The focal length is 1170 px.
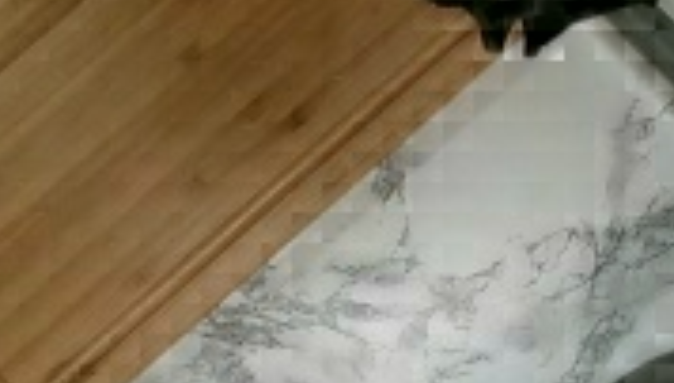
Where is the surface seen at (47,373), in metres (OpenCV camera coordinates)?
(-0.126, 0.079, 0.504)

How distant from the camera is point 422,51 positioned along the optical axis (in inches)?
20.02

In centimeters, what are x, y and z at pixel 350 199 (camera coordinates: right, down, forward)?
(0.6, 0.3, 52.2)

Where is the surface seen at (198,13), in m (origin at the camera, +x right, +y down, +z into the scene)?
(-0.060, -0.077, 0.511)

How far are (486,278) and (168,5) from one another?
18.4 cm

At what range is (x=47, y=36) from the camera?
0.51 m

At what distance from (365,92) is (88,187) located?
12.6 centimetres

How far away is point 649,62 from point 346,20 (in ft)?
0.45

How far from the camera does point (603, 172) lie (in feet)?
1.71

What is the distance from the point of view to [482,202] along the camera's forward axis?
520 millimetres

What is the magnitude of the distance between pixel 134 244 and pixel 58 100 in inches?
2.79

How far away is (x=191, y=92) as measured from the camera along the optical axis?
1.664 feet

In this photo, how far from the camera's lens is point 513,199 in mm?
520

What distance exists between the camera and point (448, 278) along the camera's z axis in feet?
1.70

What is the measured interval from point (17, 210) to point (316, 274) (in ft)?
0.44

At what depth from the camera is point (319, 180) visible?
1.656ft

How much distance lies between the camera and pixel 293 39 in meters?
0.51

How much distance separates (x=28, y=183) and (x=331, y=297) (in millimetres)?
141
